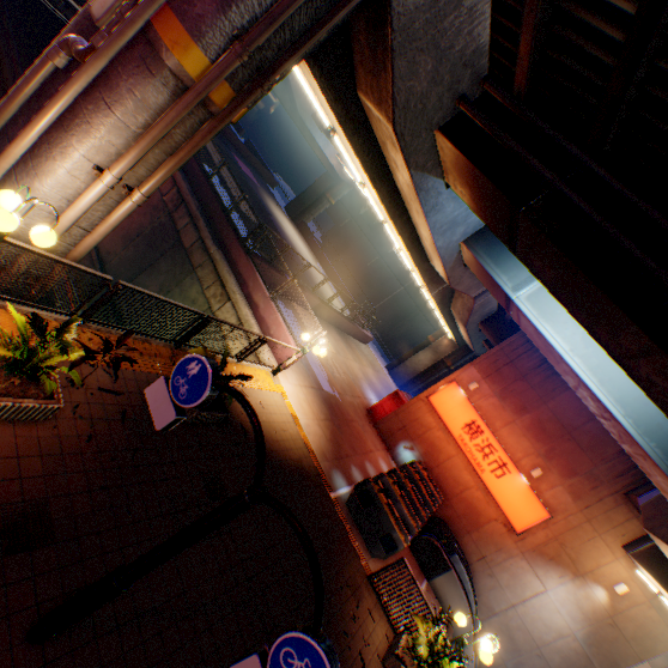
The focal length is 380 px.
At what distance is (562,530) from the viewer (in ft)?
53.8

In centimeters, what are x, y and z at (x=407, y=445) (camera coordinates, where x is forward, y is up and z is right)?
(1940, -553, 364)

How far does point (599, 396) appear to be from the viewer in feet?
34.1

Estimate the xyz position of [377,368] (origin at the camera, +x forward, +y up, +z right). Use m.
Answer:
(31.46, -2.71, 3.52)

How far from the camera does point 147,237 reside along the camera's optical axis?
59.2 feet

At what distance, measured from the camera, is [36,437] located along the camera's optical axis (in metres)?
5.26

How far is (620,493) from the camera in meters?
15.9

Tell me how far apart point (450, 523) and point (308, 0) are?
1929 cm

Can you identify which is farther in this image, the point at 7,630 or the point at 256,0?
the point at 256,0

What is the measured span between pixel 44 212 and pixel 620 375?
1322 centimetres

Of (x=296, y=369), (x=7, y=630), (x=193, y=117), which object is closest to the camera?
(x=7, y=630)

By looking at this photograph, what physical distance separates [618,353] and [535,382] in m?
11.5

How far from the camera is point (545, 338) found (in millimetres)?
11172

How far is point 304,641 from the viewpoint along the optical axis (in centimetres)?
298

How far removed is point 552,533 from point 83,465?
1792 cm

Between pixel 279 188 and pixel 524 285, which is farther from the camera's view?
pixel 279 188

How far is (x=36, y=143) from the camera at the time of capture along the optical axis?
5.78 m

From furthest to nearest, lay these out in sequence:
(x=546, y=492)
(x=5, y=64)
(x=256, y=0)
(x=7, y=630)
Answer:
(x=5, y=64) → (x=546, y=492) → (x=256, y=0) → (x=7, y=630)

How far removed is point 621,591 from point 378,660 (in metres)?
11.7

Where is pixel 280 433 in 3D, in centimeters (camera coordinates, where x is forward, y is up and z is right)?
(1124, -289, -157)

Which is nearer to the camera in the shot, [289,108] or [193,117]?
[193,117]

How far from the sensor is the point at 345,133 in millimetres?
8506

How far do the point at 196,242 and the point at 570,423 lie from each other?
18101 millimetres
